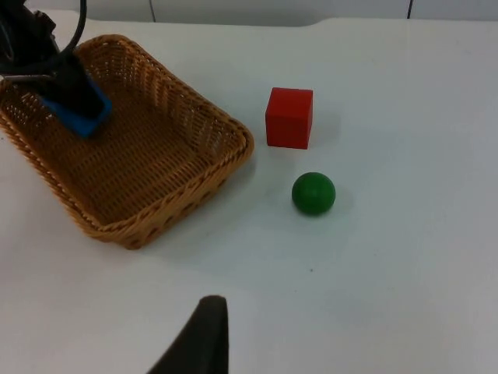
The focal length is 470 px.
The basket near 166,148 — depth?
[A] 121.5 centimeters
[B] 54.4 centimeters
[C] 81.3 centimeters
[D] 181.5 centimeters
[B]

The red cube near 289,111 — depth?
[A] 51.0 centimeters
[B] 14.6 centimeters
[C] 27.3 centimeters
[A]

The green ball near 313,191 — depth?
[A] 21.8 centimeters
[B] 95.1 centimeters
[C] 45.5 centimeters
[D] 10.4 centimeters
[C]

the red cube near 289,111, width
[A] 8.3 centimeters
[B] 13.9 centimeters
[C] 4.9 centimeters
[C]

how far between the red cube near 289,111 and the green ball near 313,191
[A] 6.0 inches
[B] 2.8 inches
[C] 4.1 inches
[C]

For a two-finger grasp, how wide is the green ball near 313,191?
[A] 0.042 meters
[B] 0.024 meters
[A]

